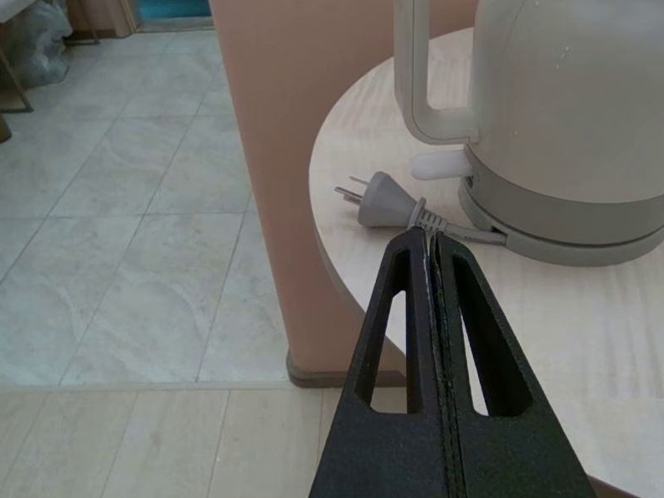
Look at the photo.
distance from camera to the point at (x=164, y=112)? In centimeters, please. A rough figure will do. 208
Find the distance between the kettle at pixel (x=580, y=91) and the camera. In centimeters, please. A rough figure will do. 26
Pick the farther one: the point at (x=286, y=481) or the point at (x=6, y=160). point at (x=6, y=160)
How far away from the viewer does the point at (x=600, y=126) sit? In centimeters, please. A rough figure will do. 27
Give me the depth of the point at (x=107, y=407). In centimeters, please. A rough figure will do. 117
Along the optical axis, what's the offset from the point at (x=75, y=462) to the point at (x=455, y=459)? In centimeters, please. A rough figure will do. -101
